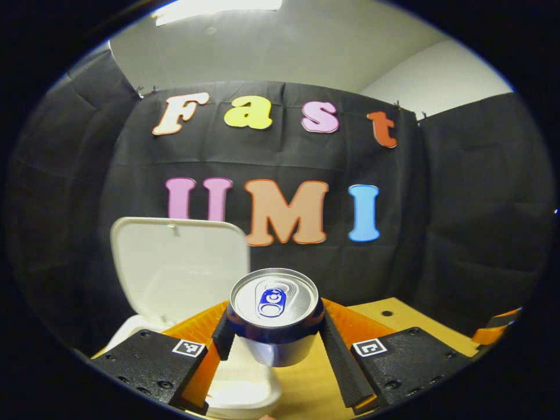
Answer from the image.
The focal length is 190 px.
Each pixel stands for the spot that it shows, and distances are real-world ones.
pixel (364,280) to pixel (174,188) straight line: 95.7 centimeters
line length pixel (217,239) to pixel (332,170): 67.2 centimeters
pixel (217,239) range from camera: 22.3 centimeters
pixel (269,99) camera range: 79.1 centimeters
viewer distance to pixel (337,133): 79.3 centimeters
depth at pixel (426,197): 76.4 centimeters
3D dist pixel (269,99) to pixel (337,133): 39.7 centimeters
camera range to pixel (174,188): 67.3 centimeters
